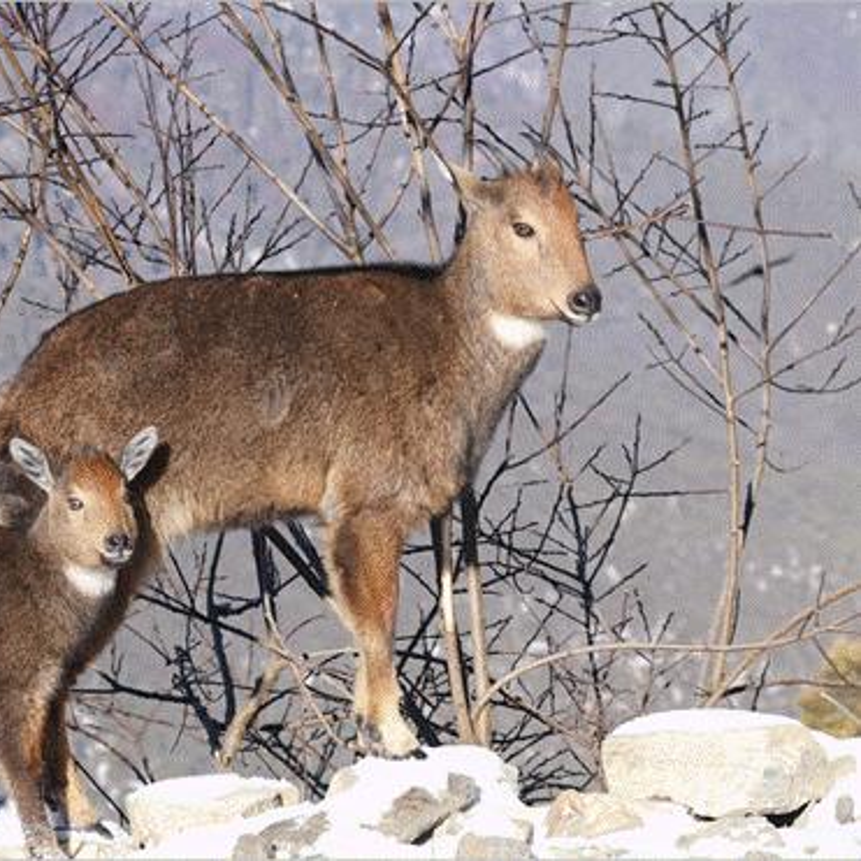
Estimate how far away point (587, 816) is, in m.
15.937
